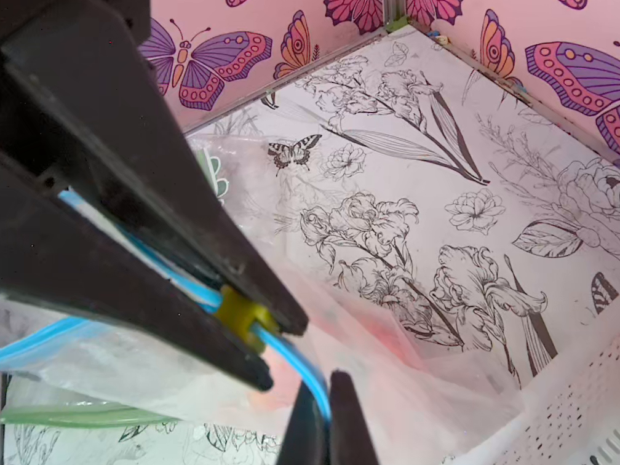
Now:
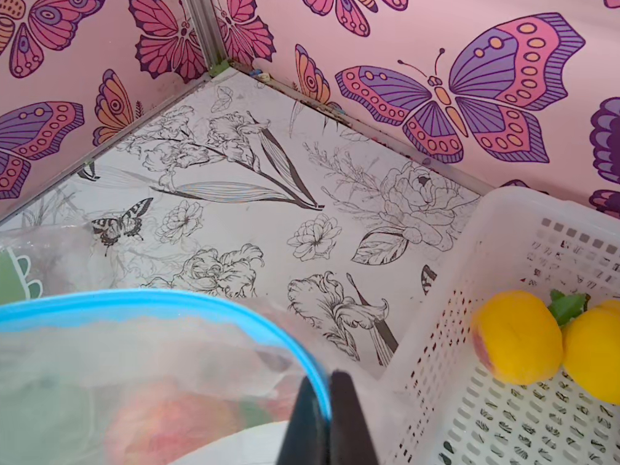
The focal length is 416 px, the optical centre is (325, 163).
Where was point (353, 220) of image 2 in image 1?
[520, 204]
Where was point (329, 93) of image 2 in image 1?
[512, 67]
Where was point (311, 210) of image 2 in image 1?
[475, 183]
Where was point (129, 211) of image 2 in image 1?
[300, 142]
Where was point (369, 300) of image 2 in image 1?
[526, 288]
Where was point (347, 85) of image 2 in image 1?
[538, 62]
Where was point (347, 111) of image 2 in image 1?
[530, 90]
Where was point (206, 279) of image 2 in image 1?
[361, 220]
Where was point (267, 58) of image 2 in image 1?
[450, 20]
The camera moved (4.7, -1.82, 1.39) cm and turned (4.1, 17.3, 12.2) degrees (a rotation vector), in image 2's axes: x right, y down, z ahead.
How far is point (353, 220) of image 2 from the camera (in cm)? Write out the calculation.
Match in image 1: (520, 204)
Lens distortion: small
With the camera's turn undone = (520, 204) rotated by (-4.1, -17.3, -12.2) degrees = (390, 203)
Disparity in x = 390 - 353 = 37 px
Pixels from centre = 390 - 325 = 65 px
Depth = (focal length * move right - pixels from centre * move ahead) / disparity = (416 * 4.7 - 65 * 1.39) / 37 = (1955.2 - 90.35) / 37 = 1864.85 / 37 = 50.4 cm
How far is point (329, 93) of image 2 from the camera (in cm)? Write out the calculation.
Match in image 1: (512, 67)
Lens distortion: small, but non-square pixels can throw off triangulation
Depth by eye: about 66.4 cm
